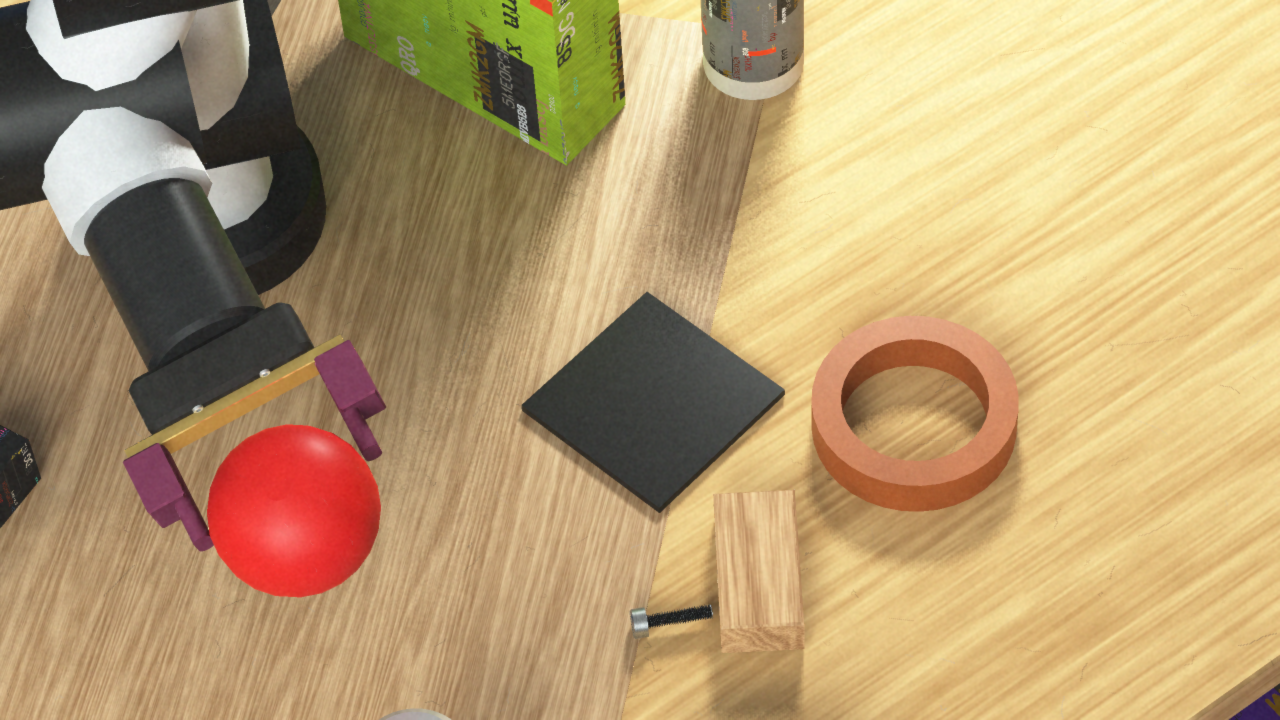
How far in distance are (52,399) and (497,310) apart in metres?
0.24

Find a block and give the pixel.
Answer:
(758, 571)

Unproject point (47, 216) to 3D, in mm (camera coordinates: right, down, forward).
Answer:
(-324, -79, 1956)

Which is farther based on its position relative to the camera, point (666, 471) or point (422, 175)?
point (422, 175)

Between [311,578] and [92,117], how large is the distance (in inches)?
9.47

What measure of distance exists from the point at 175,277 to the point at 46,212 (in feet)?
1.21

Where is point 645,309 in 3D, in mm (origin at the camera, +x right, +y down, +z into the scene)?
(3, -27, 1897)

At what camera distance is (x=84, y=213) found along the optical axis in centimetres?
162.7

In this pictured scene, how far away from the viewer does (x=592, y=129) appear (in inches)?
77.36

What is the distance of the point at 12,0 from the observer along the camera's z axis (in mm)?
2049

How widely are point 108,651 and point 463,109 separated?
384 millimetres

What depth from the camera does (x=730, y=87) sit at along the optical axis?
77.95 inches

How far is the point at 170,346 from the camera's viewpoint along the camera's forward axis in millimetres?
1606

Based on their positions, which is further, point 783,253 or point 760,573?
point 783,253

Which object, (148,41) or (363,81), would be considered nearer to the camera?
(148,41)

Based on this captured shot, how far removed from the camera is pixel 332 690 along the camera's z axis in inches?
69.90

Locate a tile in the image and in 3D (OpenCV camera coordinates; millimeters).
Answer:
[653, 401], at (7, 22, 1862)

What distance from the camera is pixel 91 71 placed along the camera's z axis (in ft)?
5.34

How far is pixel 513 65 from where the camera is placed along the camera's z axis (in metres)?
1.92
